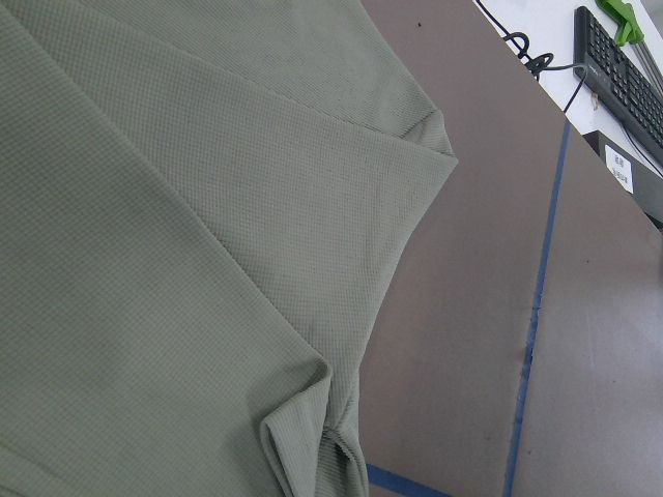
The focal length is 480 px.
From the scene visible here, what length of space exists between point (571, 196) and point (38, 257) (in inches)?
18.73

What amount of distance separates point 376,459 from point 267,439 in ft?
0.267

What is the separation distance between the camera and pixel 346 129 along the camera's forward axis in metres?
0.319

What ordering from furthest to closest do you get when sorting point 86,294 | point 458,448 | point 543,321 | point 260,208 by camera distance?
point 543,321 > point 458,448 > point 260,208 > point 86,294

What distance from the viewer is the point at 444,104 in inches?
15.39

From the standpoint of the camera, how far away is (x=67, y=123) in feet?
0.704

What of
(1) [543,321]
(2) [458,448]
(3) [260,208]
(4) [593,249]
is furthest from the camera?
(4) [593,249]

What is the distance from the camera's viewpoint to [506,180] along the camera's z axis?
0.427 m

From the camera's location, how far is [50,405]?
195 millimetres

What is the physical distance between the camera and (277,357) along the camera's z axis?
0.843 ft

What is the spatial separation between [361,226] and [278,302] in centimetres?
8.3

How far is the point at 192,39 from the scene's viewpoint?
0.858 feet

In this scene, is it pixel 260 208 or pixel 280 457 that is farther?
pixel 260 208

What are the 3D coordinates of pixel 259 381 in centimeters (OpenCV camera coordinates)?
(-3.8, 6.8, 25.0)

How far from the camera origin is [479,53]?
16.99 inches

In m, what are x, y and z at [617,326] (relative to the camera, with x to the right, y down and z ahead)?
(0.306, 0.081, 0.515)

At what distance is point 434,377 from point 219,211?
0.188 meters

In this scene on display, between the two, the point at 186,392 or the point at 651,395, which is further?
the point at 651,395

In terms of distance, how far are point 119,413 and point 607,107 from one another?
899mm

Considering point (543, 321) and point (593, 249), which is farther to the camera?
point (593, 249)

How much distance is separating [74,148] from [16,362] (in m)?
0.094

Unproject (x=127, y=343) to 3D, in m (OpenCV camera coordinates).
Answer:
(-0.091, 0.041, 0.215)

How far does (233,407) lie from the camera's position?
0.240m
